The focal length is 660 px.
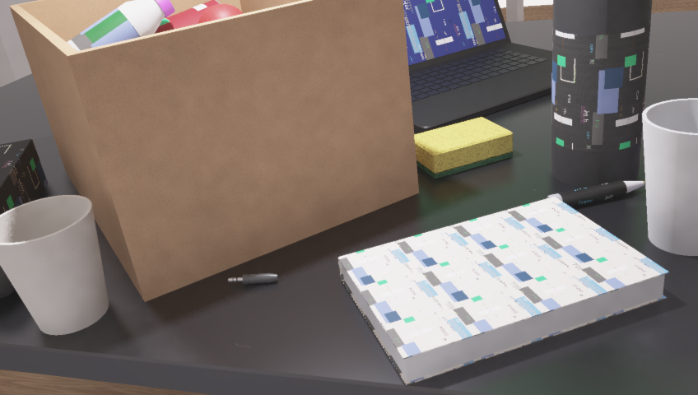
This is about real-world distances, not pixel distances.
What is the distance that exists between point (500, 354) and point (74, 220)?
0.374 m

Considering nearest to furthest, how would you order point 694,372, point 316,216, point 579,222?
point 694,372 → point 579,222 → point 316,216

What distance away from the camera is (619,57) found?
60.7 cm

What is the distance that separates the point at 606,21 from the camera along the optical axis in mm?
594

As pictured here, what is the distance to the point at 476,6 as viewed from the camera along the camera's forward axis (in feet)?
3.751

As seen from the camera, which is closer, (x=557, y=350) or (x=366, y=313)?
(x=557, y=350)

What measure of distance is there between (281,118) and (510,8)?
2.139 metres

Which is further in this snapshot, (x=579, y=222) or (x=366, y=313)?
(x=579, y=222)

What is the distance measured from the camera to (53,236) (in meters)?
0.506

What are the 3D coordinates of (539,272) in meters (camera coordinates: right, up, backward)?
(0.146, -0.058, -0.507)

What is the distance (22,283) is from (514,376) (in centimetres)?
38.1

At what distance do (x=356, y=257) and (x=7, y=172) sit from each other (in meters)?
0.431

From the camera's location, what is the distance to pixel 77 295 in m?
0.540

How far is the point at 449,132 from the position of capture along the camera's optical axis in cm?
76.7

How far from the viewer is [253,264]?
2.023 ft

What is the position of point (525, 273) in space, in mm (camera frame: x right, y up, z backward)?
(136, -58, -508)

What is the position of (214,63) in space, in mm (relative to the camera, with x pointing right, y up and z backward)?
(-111, 110, -544)

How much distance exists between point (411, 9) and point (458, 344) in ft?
2.496

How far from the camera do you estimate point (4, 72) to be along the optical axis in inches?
102.06

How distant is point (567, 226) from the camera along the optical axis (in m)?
0.563

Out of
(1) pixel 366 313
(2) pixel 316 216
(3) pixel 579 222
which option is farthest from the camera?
(2) pixel 316 216

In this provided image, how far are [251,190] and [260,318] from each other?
0.402ft

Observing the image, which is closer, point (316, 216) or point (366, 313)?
point (366, 313)
